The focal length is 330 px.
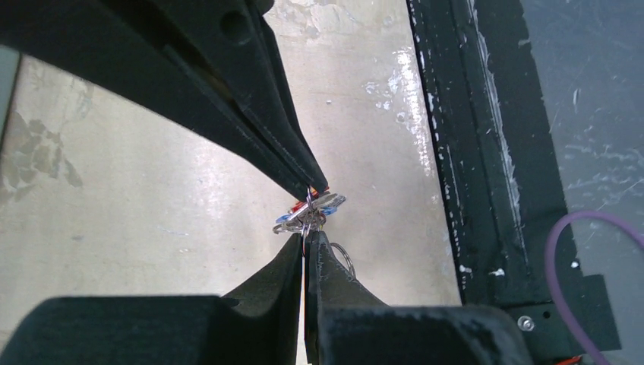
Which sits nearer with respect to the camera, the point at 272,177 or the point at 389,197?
the point at 272,177

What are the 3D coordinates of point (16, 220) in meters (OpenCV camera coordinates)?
(-0.320, 0.036, 0.332)

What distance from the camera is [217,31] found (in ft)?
0.280

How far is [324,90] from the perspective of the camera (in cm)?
33.8

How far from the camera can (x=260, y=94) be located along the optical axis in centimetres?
10.4

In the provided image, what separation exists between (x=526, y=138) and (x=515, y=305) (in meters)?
0.160

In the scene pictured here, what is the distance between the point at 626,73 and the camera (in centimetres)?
32.0

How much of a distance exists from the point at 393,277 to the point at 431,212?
2.89 inches

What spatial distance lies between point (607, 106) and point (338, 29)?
280mm

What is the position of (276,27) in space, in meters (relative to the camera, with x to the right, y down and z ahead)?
(-0.054, -0.169, 0.349)

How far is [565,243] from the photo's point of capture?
30.3cm

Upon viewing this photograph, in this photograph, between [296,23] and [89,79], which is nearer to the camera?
[89,79]

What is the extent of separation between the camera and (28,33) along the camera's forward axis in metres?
0.067

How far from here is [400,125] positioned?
331 millimetres

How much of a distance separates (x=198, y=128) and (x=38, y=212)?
0.347 m

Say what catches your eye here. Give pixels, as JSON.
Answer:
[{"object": "keyring", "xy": [347, 258]}]

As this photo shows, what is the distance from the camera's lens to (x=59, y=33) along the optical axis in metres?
0.069

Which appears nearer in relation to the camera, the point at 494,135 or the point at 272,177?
the point at 272,177
